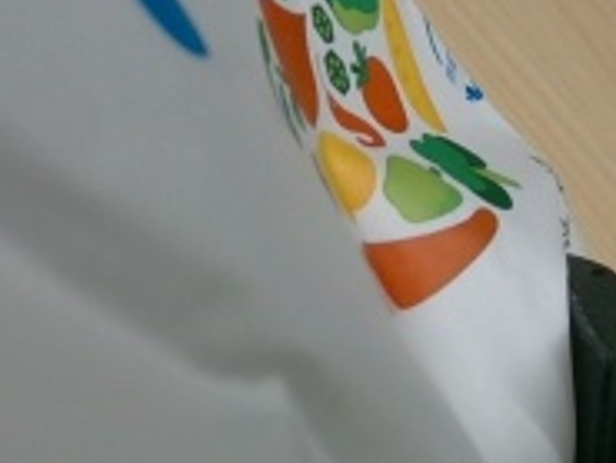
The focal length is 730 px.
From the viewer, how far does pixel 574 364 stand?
0.272 feet

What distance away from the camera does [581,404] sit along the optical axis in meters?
0.080

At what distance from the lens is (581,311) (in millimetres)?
84

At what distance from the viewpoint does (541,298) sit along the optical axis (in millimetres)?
87

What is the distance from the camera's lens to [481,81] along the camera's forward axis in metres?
0.278
